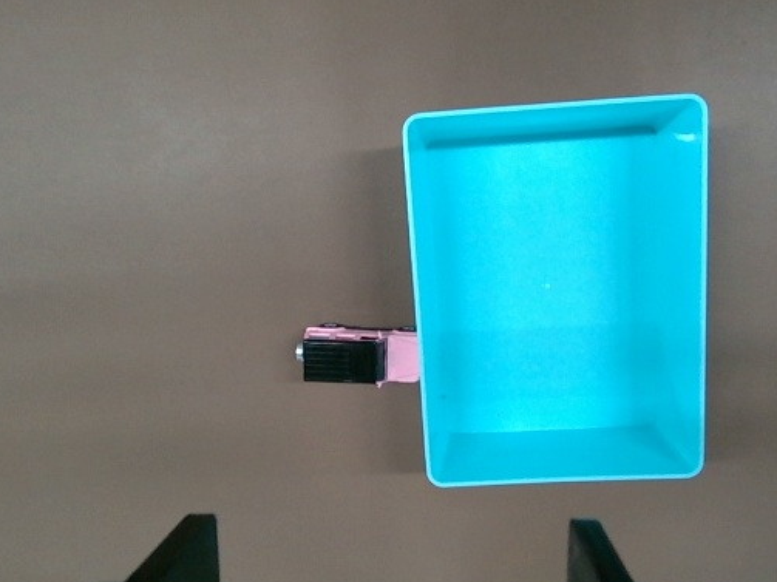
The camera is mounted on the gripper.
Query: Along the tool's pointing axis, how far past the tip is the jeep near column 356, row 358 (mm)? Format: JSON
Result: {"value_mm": 416}
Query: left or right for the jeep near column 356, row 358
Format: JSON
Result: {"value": "left"}
